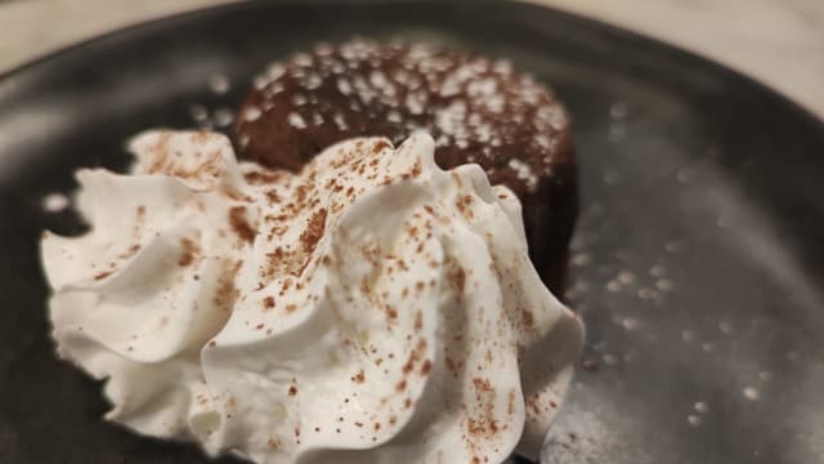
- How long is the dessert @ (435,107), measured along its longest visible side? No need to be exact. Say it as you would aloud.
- three inches
